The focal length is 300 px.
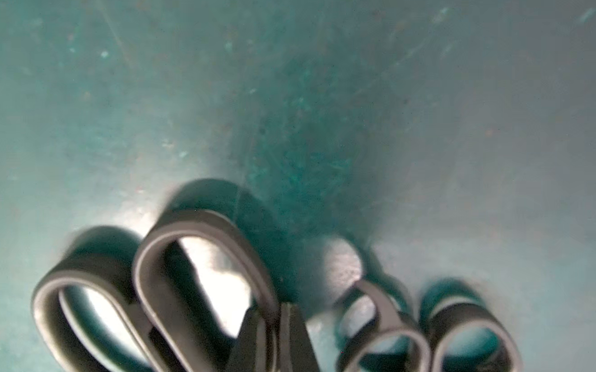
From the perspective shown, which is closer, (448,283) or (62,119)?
(62,119)

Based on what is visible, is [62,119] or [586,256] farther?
[586,256]

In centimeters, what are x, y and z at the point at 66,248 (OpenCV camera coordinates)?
(-7.6, 1.9, 9.0)

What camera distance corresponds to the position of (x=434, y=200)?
3.71 inches

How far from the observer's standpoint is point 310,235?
3.73 inches

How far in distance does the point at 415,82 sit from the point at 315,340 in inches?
3.21

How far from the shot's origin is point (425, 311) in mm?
107

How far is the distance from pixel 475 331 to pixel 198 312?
0.09m

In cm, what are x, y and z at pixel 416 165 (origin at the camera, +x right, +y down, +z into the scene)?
(3.2, -0.6, 9.0)

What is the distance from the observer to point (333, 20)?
75 millimetres

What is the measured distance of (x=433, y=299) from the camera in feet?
0.35

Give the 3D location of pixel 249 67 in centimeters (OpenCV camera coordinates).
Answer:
(-1.3, -2.9, 7.7)

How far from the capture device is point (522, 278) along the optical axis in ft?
0.34

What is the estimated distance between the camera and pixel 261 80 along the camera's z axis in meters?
0.08

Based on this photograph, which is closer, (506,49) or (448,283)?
(506,49)

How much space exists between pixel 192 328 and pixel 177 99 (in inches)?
2.59

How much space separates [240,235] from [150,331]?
39 millimetres

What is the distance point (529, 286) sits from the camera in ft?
0.35

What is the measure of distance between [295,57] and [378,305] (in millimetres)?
72

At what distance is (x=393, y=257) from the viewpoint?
3.92 inches
